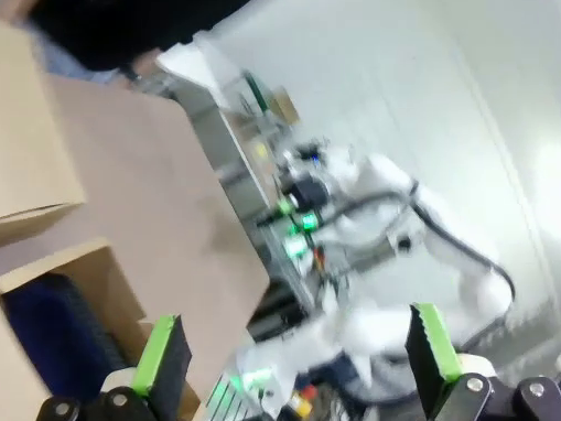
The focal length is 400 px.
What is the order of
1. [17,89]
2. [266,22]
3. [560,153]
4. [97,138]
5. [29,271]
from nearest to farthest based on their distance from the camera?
[29,271], [17,89], [97,138], [560,153], [266,22]

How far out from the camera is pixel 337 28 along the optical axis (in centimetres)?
305.4

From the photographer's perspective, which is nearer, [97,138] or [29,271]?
[29,271]

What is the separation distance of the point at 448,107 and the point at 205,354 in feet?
9.815

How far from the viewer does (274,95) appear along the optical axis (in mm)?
2378

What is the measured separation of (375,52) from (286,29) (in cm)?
76.7

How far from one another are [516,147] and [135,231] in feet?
9.929

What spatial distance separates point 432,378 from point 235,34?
10.721ft

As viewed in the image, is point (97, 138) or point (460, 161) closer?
point (97, 138)

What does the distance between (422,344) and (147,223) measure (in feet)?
2.032

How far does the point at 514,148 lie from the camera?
109.95 inches

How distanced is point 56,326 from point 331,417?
42.04 inches

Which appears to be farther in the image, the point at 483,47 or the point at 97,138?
the point at 483,47

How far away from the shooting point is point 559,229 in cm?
257.1

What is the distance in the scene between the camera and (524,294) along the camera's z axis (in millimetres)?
3125

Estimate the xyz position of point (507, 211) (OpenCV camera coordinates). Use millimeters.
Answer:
(1935, 4, 3036)

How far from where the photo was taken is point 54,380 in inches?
11.97

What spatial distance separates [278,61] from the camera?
3162 millimetres

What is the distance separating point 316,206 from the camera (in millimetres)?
863

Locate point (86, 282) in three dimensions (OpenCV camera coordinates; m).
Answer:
(-0.237, 0.088, 0.444)

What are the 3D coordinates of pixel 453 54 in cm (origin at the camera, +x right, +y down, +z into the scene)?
(143.3, -130.2, 294.0)

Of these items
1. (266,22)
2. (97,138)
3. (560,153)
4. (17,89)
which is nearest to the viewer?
(17,89)

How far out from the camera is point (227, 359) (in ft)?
2.312
